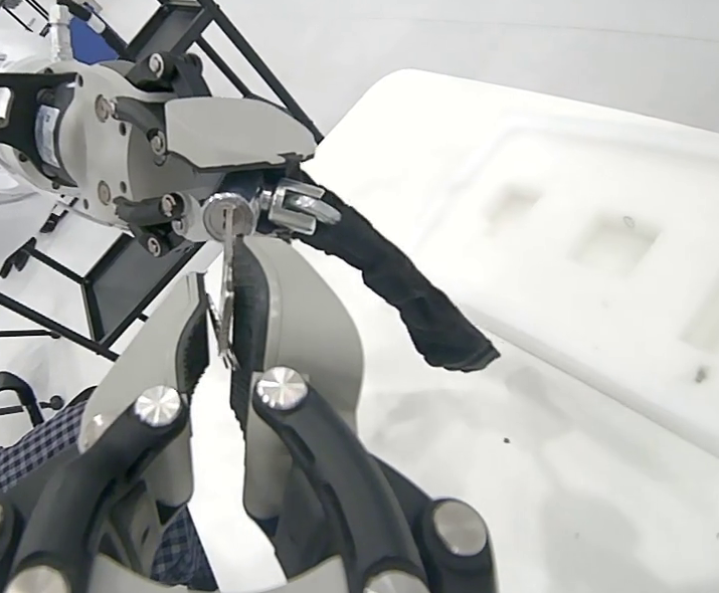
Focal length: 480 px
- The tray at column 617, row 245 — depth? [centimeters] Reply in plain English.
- The camera sees the tray at column 617, row 245 at a depth of 41.7 centimeters.
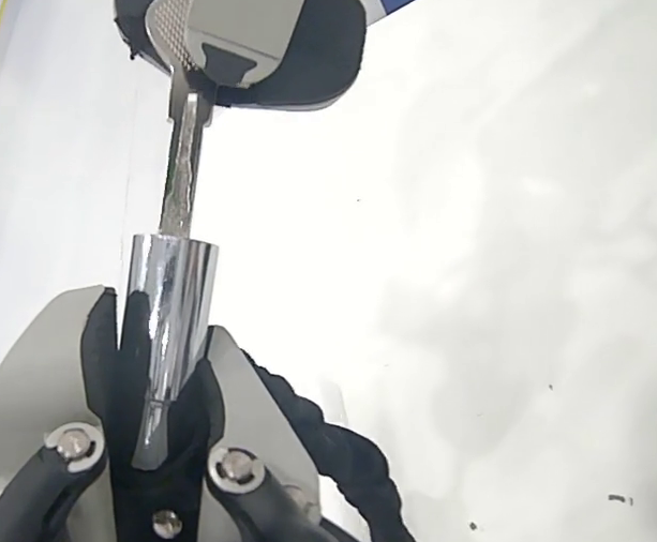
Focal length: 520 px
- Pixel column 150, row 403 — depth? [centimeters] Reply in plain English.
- The camera sees pixel column 150, row 403 at a depth of 9.8 centimeters.
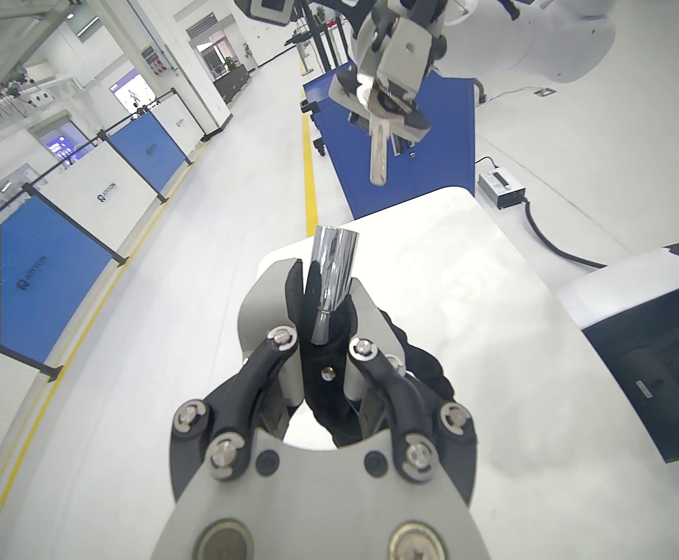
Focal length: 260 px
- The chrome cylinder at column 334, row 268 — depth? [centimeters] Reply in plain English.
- The camera sees the chrome cylinder at column 334, row 268 at a depth of 10.9 centimeters.
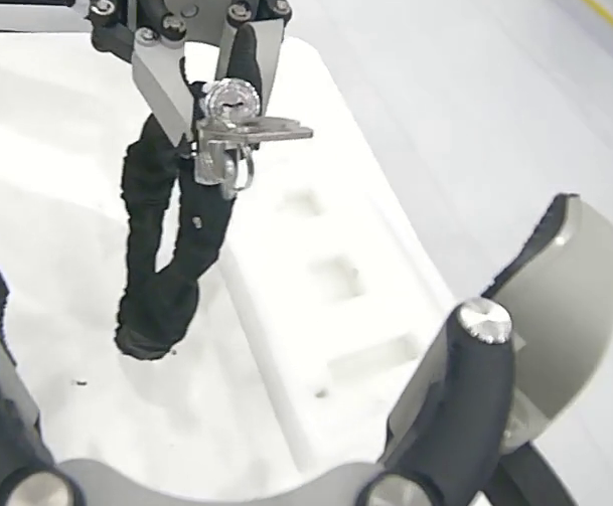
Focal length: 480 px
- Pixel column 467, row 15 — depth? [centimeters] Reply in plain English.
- The camera sees pixel column 467, row 15 at a depth of 222.0 centimeters.
